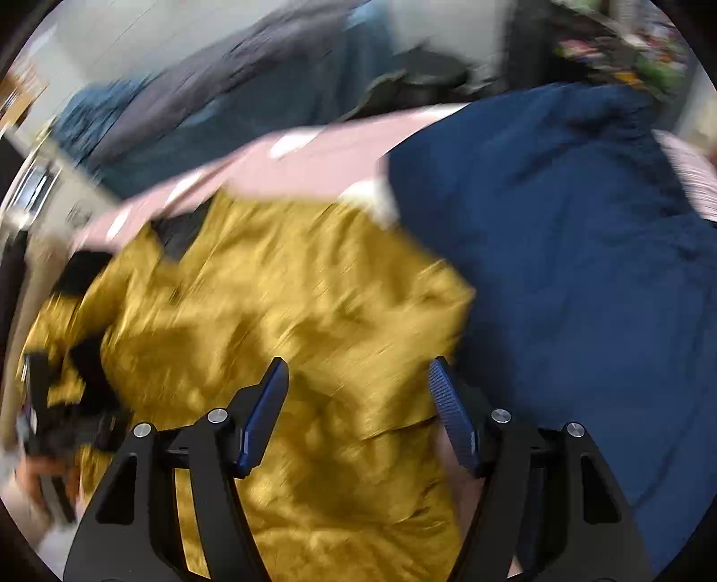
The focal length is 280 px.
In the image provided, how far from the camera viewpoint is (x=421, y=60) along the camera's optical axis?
1.860ft

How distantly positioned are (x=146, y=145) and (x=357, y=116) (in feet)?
2.76

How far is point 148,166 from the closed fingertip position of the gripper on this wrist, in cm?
129.1

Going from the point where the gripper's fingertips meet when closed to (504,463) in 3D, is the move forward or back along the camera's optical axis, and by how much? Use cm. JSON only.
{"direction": "back", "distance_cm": 7.6}

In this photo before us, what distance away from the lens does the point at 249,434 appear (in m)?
0.07

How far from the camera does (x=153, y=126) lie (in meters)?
0.67

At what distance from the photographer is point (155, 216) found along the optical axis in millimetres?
336

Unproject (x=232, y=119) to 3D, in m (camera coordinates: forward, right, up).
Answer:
(0.665, -0.372, 0.533)

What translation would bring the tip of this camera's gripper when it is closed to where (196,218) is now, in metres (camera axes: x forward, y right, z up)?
(0.168, -0.199, 0.131)

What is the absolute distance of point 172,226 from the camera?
0.31m

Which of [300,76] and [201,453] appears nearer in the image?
[201,453]

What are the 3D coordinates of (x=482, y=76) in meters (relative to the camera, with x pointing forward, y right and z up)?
(0.620, 0.419, 0.708)

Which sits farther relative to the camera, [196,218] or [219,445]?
[196,218]

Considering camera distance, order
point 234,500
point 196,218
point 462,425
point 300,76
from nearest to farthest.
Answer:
point 234,500 < point 462,425 < point 196,218 < point 300,76

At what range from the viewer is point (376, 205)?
23.6cm

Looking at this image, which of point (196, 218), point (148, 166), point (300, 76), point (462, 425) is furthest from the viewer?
point (148, 166)

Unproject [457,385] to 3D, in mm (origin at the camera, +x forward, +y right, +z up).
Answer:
(93, 38, -34)

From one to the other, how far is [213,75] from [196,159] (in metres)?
0.38

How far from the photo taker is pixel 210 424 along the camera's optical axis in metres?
0.07

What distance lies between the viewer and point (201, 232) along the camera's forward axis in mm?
272

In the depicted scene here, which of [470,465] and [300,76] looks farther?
[300,76]

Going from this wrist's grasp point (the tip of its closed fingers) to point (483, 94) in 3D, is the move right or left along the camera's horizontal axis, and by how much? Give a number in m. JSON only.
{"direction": "right", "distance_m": 0.421}

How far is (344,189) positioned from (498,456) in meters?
0.24

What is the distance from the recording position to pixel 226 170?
0.34m

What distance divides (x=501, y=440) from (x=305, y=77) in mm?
784

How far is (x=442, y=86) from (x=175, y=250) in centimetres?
85.9

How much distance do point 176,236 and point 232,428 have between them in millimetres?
316
